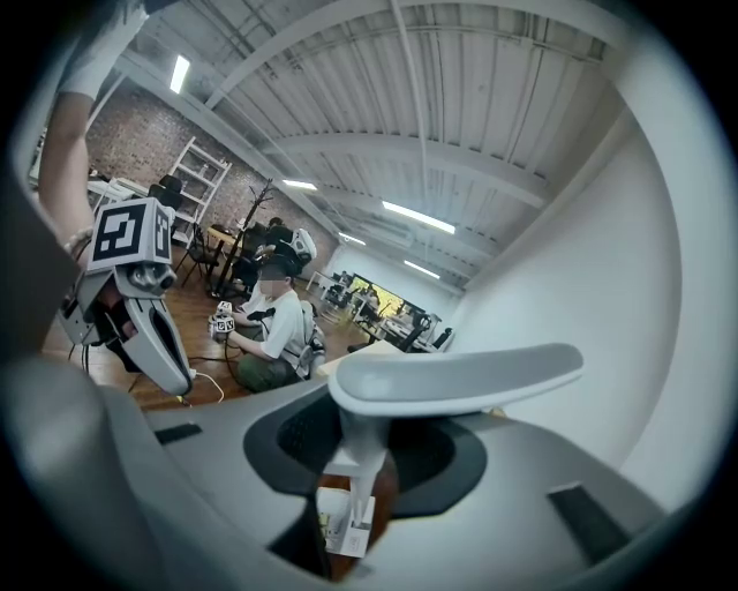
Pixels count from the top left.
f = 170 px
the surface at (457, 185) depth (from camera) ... 2.15 m
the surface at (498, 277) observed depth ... 2.35 m
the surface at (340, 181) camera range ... 3.79 m
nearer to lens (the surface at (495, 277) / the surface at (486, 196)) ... the surface at (486, 196)
